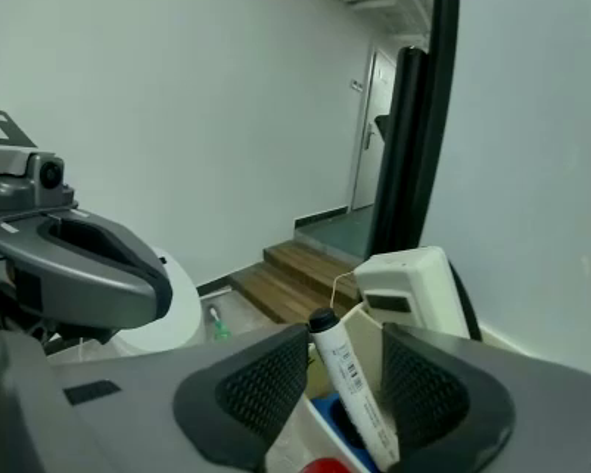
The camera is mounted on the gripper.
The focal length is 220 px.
From the camera's viewpoint, the closer of pixel (330, 211) and pixel (535, 307) is pixel (535, 307).
The distance from the camera to pixel (190, 198) is 4 feet.
Ranking pixel (341, 13) and pixel (366, 195) by depth, the farther comes out as pixel (366, 195).
Pixel (410, 21) appears at a camera distance of 5 feet.
